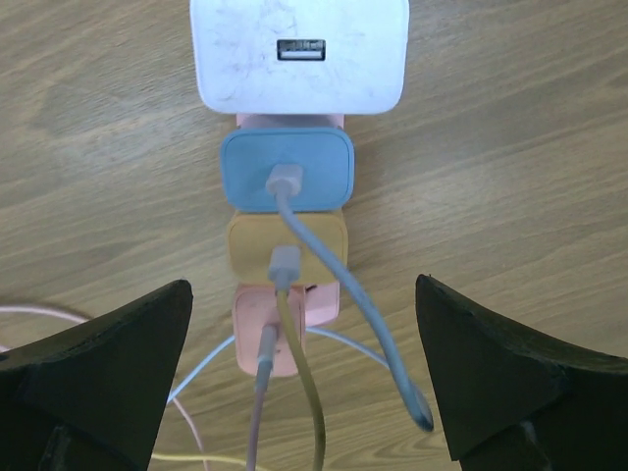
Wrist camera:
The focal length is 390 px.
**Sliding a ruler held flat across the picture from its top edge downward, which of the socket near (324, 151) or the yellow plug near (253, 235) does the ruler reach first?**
the socket

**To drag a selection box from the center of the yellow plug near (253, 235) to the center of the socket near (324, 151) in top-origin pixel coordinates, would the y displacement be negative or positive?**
negative

